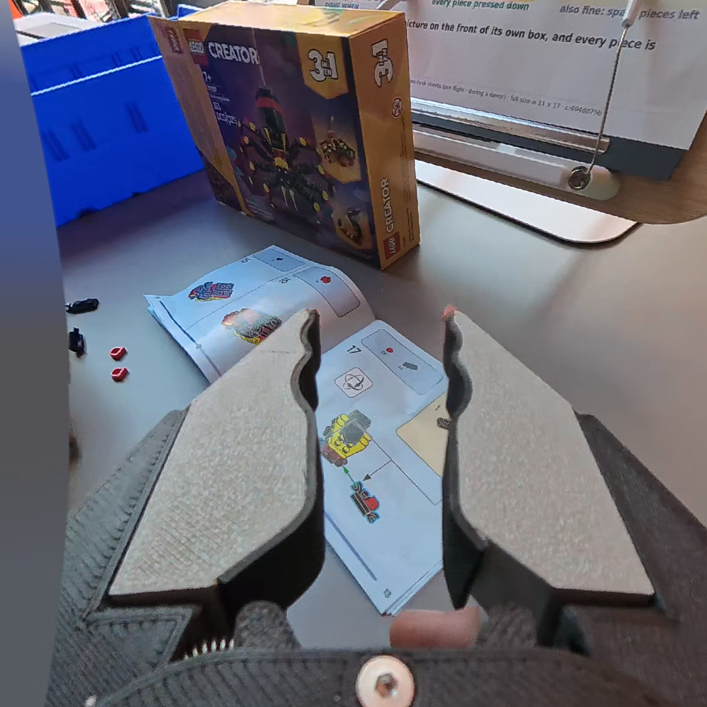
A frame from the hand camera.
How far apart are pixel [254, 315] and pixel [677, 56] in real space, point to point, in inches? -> 9.9in
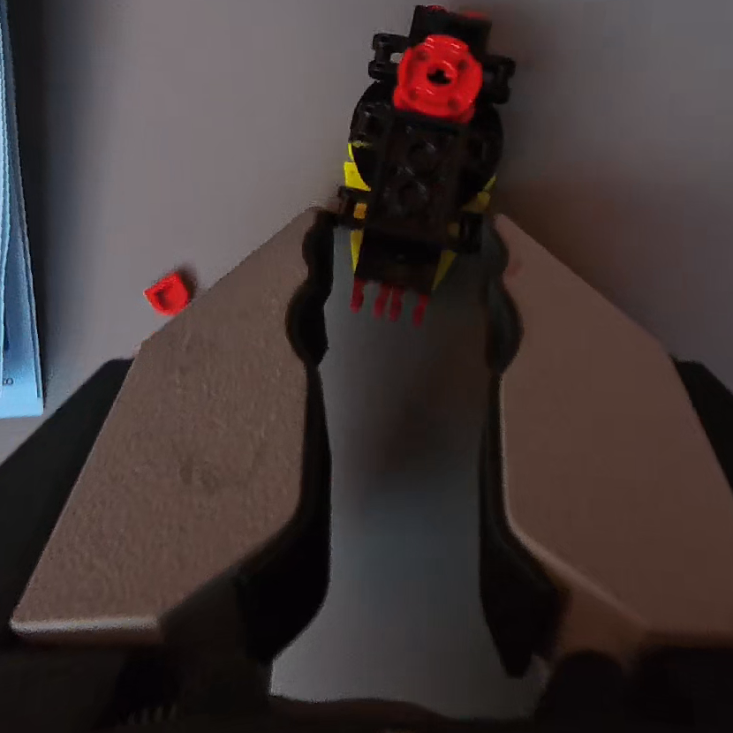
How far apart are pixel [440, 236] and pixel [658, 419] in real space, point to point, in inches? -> 2.3in
